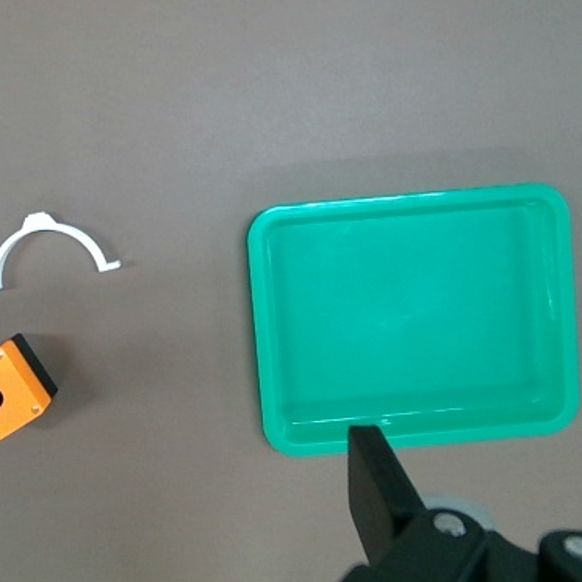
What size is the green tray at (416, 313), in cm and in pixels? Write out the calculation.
Real size ≈ 33.2 cm
Edge pixels: (256, 333), (573, 306)
Size in pixels = √((573 − 256)² + (333 − 306)²) = 318 px
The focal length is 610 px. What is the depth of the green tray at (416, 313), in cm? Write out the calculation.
Distance from the camera = focal length × real size / size in pixels = 610 × 33.2 / 318 = 63.7 cm
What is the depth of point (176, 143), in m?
0.639
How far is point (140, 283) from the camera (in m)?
0.648
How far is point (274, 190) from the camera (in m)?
0.642
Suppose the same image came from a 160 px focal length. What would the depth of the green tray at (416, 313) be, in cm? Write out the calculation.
Distance from the camera = focal length × real size / size in pixels = 160 × 33.2 / 318 = 16.7 cm
